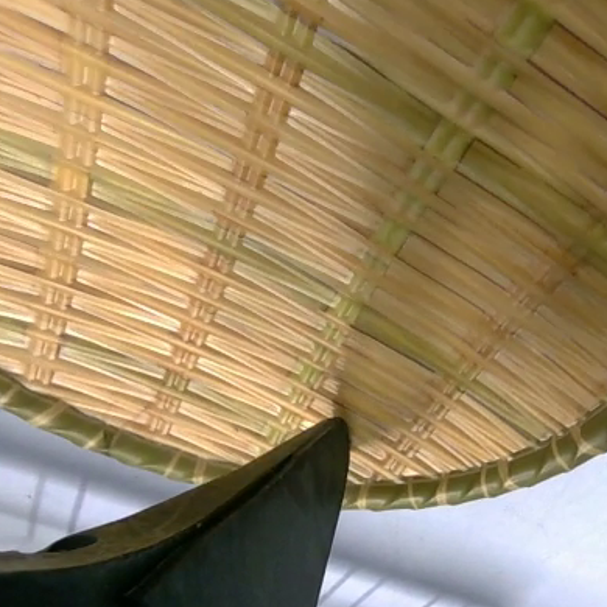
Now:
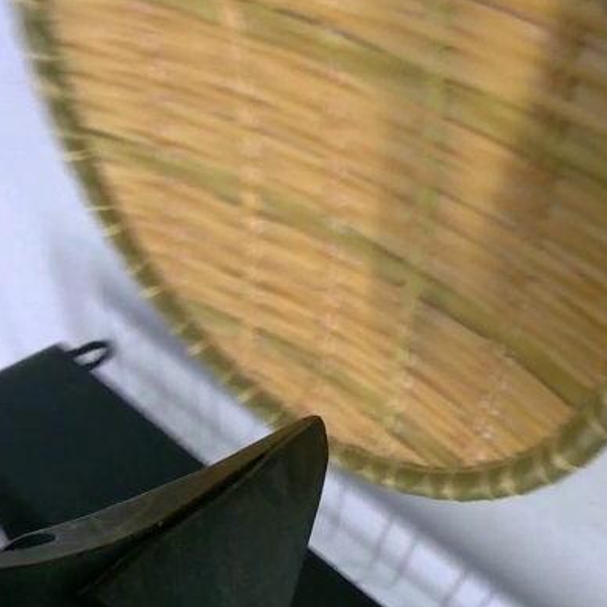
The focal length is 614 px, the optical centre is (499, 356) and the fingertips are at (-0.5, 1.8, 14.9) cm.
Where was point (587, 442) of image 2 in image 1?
[546, 470]
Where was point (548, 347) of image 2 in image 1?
[515, 391]
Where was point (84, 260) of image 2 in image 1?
out of view
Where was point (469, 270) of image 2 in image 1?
[432, 312]
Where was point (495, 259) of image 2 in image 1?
[472, 309]
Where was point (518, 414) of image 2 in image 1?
[460, 439]
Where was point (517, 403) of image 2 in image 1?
[460, 431]
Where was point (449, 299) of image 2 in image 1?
[393, 332]
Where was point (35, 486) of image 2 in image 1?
out of view
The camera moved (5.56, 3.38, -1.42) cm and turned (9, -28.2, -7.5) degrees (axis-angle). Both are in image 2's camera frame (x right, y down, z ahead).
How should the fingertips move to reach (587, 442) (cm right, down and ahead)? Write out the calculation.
Same point in image 1: (546, 470)
Lens distortion: small
Without the rotation = (546, 470) rotated by (-9, 28.2, 7.5) degrees = (874, 636)
Parallax in x = 874 − 587 = 287 px
Pixels from centre = 874 − 499 = 375 px
Depth = (focal length × move right − pixels from centre × move ahead) / parallax = (614 × 5.56 − 375 × (-1.42)) / 287 = (3413.84 − (-532.5)) / 287 = 3946.34 / 287 = 13.8 cm
Right of the camera = (x − centre x) × depth / focal length = (587 − 499) × 13.8 / 614 = 2.0 cm
Down from the camera = (y − centre y) × depth / focal length = (442 − 356) × 13.8 / 614 = 1.9 cm
From the fingertips = (right, down, depth) − fingertips = (2.0, 1.9, 13.8) − (-0.5, 1.8, 14.9) = (2.5, 0.1, -1.1) cm
If I closed now, would that point be between the fingertips? maybe
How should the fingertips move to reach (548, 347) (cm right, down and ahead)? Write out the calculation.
Same point in image 1: (515, 391)
Lens distortion: small
Without the rotation = (515, 391) rotated by (-9, 28.2, 7.5) degrees = (840, 529)
Parallax in x = 840 − 548 = 292 px
Pixels from centre = 840 − 499 = 341 px
Depth = (focal length × move right − pixels from centre × move ahead) / parallax = (614 × 5.56 − 341 × (-1.42)) / 292 = (3413.84 − (-484.22)) / 292 = 3898.06 / 292 = 13.3 cm
Right of the camera = (x − centre x) × depth / focal length = (548 − 499) × 13.3 / 614 = 1.1 cm
Down from the camera = (y − centre y) × depth / focal length = (347 − 356) × 13.3 / 614 = -0.2 cm
From the fingertips = (right, down, depth) − fingertips = (1.1, -0.2, 13.3) − (-0.5, 1.8, 14.9) = (1.6, -2.0, -1.6) cm
If I closed now, would that point be between the fingertips? no
